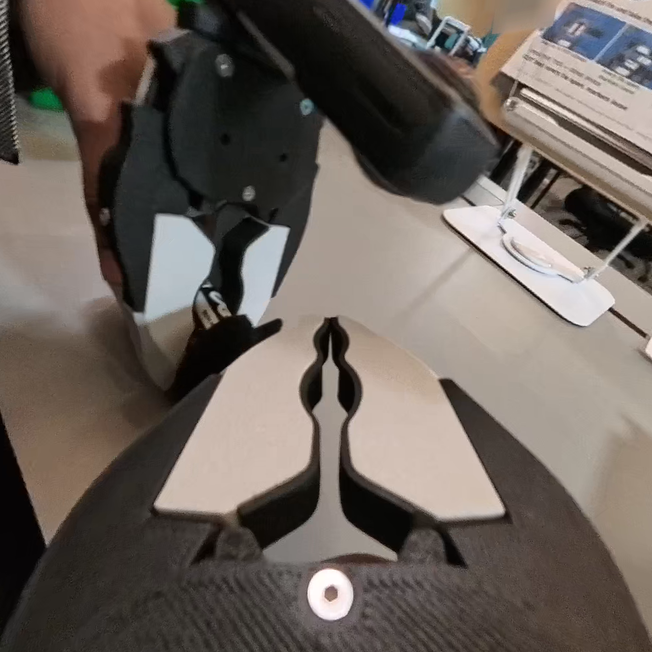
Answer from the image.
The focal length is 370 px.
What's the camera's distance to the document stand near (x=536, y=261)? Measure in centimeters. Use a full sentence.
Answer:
Along the camera's viewing axis, the document stand near (x=536, y=261) is 47 centimeters out.
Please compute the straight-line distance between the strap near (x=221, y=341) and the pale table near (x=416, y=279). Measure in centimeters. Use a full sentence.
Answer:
The straight-line distance between the strap near (x=221, y=341) and the pale table near (x=416, y=279) is 24 centimeters.
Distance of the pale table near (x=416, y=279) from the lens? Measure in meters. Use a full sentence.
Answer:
Relative to the camera, the pale table near (x=416, y=279) sits at a depth of 0.36 meters.
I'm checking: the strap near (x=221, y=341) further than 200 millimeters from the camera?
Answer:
nope
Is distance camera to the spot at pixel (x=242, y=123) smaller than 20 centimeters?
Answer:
yep
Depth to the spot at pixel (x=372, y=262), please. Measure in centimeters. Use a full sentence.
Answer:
The spot at pixel (x=372, y=262) lies at roughly 36 centimeters from the camera.
